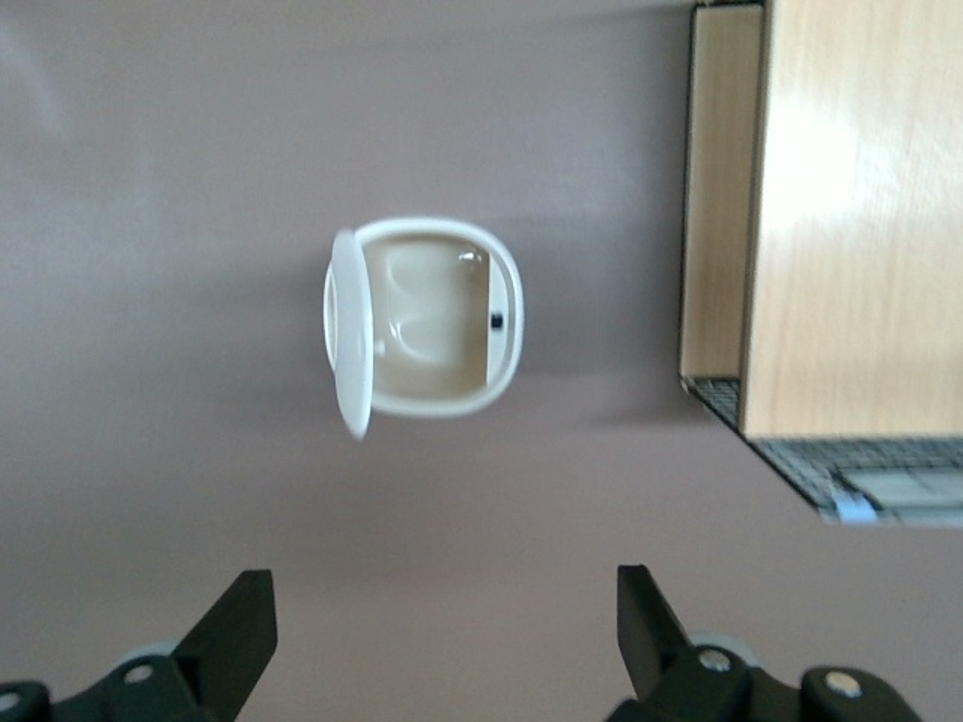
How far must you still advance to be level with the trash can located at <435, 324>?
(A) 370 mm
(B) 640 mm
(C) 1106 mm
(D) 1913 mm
(A)
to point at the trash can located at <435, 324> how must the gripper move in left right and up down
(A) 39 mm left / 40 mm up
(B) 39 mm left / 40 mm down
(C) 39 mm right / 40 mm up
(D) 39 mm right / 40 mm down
(A)
